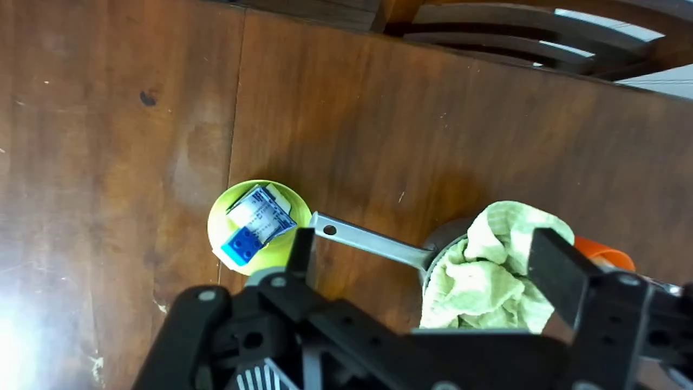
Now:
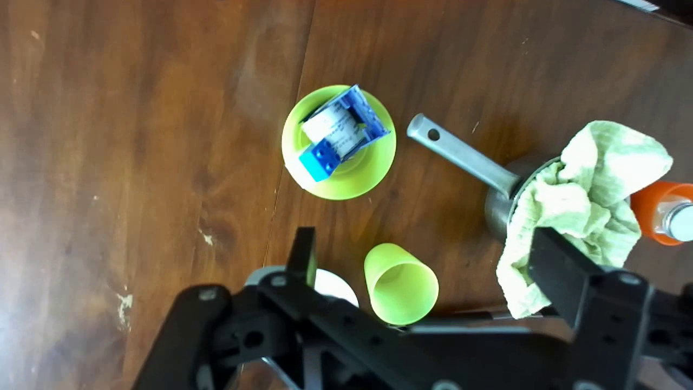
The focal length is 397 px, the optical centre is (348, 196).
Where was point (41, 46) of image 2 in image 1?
[7, 159]
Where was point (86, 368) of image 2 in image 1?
out of view
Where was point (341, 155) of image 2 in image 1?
[261, 240]
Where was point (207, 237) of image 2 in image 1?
[161, 307]
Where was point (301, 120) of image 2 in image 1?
[225, 210]
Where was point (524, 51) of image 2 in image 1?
[443, 124]
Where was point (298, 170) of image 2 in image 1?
[223, 256]
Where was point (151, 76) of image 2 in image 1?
[99, 176]
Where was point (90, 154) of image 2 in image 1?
[55, 243]
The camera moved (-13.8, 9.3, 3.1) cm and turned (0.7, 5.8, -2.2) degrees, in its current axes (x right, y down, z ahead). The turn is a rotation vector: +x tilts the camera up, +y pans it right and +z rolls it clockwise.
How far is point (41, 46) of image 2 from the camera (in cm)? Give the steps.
Match in image 1: (7, 159)
Lens distortion: small
Corrected for the turn = (7, 159) rotated by (-0.7, -5.8, 2.2) degrees = (-67, 145)
Shift in x = -67 − 41 = -108 px
Pixels from centre = -67 − 348 = -415 px
Depth = (focal length × move right − pixels from centre × move ahead) ÷ shift = (397 × (-13.8) − (-415) × 3.1) ÷ (-108) = (-5478.6 − (-1286.5)) ÷ (-108) = -4192.1 ÷ (-108) = 38.8 cm
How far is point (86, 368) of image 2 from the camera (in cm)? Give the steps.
Match in image 1: out of view, so can't triangulate
Estimated depth ≈ 47.7 cm
